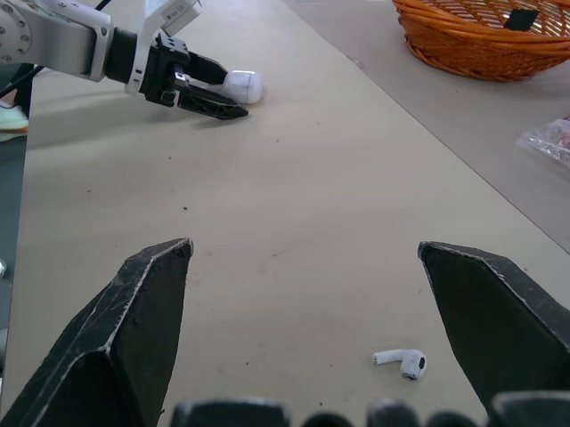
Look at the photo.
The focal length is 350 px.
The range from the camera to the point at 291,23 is 54.8 centimetres.
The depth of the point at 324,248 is 25.9 centimetres.
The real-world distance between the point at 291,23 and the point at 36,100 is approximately 37.7 centimetres.
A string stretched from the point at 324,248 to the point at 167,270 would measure 18.6 centimetres.
